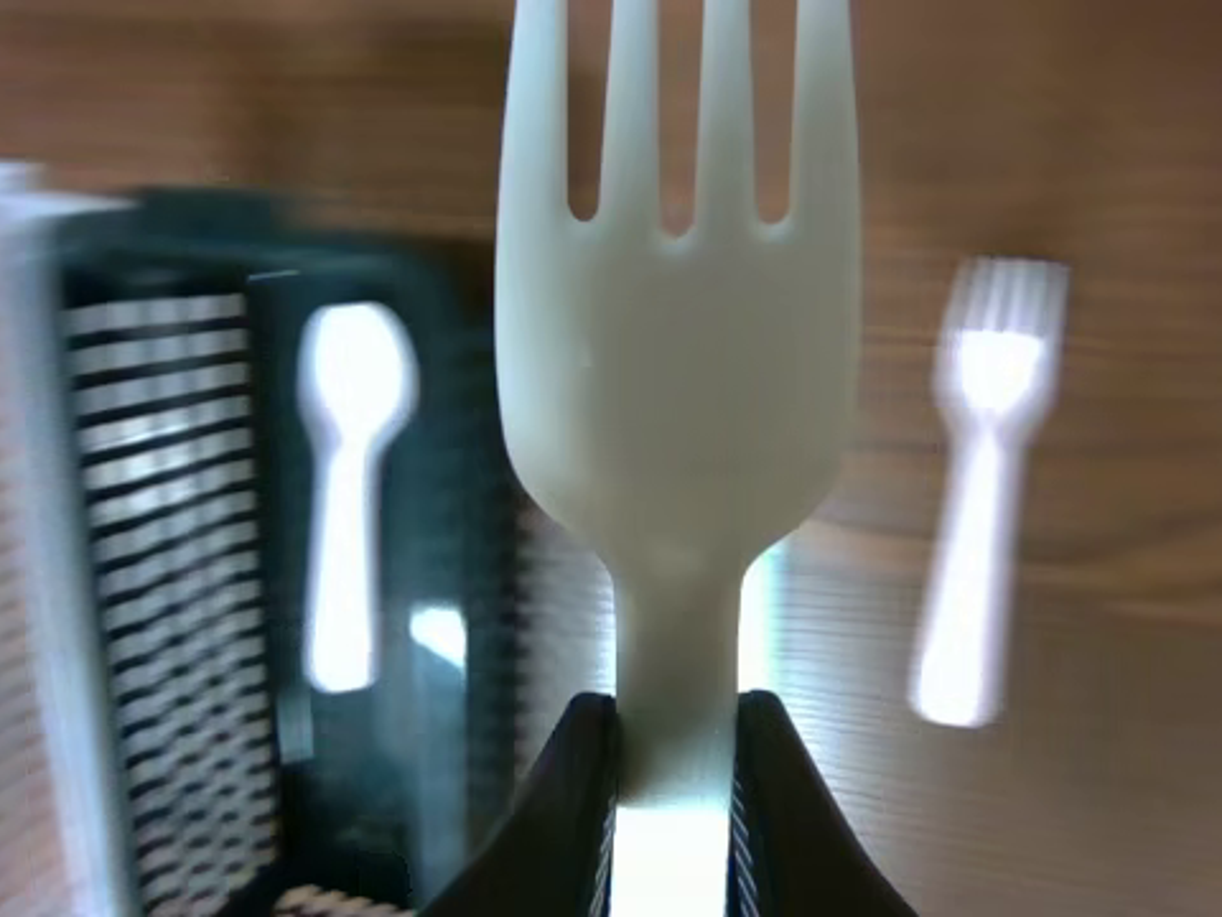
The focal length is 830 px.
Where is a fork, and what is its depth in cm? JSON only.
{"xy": [1001, 322], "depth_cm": 25.8}
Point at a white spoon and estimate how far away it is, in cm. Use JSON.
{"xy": [357, 360], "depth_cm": 30.1}
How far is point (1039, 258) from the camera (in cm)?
25.2
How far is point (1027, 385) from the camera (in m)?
0.261
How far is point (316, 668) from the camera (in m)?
0.341
